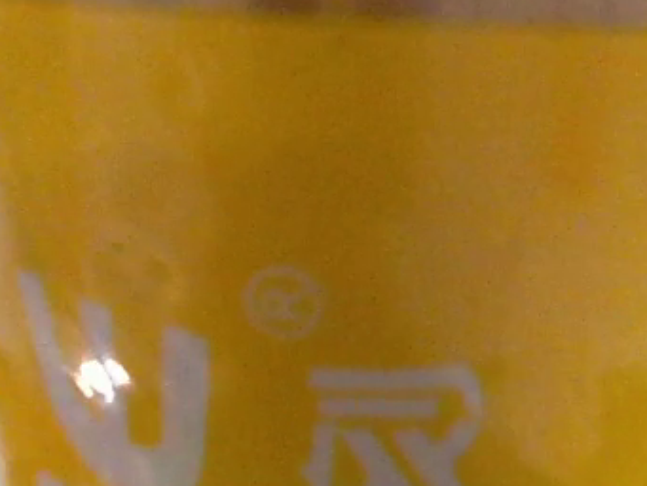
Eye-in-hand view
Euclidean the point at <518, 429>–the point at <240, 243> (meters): 0.026
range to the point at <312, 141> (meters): 0.054
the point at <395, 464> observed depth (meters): 0.054
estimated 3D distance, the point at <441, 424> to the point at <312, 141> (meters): 0.023
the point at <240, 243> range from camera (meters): 0.055
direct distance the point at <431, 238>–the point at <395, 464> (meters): 0.017
